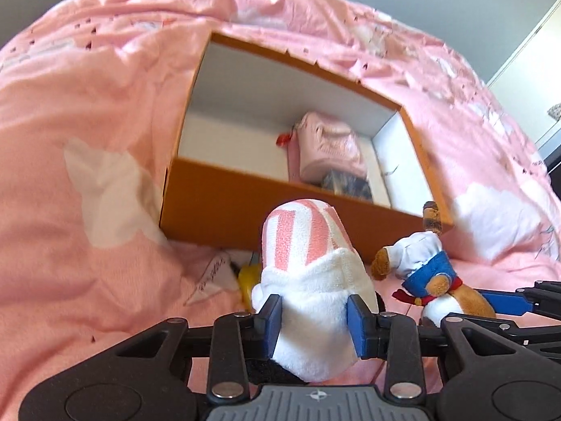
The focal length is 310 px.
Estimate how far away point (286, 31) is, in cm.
58.1
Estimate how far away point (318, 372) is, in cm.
14.6
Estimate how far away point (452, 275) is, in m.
0.214
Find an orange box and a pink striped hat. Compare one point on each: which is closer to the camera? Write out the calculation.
Orange box: pixel (250, 92), depth ≈ 37.4 cm
Pink striped hat: pixel (301, 231), depth ≈ 16.1 cm
Compare the depths: 16.1 < 37.4
Closer: pink striped hat
